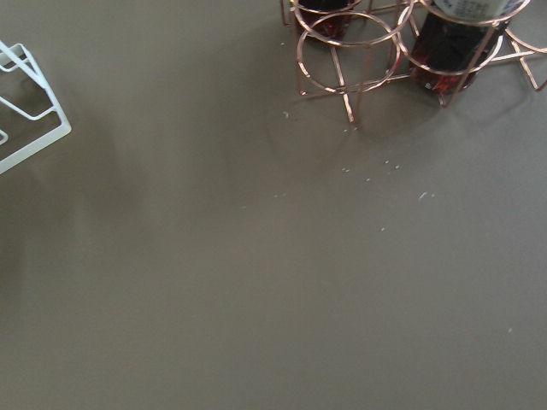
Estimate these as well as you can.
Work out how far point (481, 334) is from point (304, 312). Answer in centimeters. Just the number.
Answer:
14.2
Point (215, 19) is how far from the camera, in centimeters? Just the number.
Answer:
43.7
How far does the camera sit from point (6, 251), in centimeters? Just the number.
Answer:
37.8
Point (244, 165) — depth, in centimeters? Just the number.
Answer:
38.1
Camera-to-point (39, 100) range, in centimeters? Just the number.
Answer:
42.4
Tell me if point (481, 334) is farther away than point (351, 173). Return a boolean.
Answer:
False
